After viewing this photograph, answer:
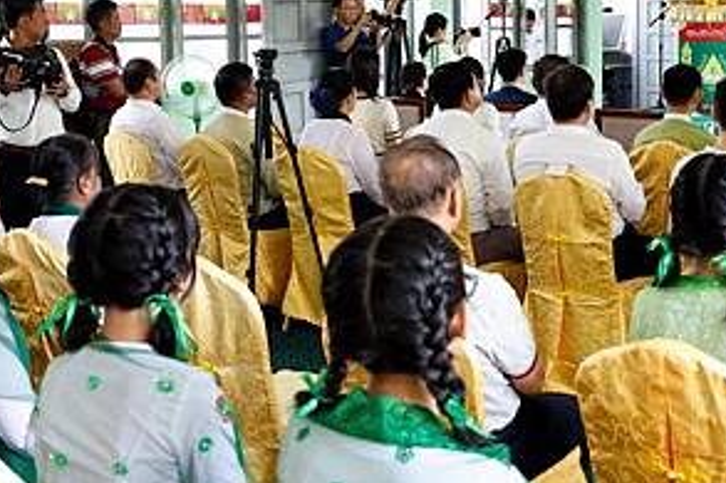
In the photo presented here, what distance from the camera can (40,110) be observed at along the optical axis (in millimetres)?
5963

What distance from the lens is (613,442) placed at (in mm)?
1873

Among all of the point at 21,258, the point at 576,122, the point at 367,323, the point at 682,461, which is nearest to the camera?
the point at 367,323

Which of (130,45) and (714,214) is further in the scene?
(130,45)

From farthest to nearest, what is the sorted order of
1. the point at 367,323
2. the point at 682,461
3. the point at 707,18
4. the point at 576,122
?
the point at 707,18 > the point at 576,122 > the point at 682,461 > the point at 367,323

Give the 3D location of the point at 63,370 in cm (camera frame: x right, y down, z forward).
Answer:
(-46, 20, 181)

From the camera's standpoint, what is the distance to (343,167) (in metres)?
4.90

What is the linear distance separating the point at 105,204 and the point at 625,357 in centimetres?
88

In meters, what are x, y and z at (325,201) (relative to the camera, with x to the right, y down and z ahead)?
(-0.14, -0.16, 4.49)

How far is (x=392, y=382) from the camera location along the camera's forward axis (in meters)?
1.44

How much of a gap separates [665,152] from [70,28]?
4821 millimetres

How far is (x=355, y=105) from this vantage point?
5485 millimetres

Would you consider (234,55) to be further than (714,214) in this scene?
Yes

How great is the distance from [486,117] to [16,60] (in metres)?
2.40

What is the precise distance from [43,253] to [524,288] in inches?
88.9

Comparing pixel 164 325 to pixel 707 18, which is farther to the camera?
pixel 707 18

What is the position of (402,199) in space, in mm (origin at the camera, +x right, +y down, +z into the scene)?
(97, -102, 2683)

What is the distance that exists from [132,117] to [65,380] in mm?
3652

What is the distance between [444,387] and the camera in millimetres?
1428

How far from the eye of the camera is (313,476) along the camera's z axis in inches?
56.0

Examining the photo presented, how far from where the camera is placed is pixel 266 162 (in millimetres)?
5383

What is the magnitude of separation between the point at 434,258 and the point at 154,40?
706 cm

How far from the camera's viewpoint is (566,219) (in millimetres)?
3654
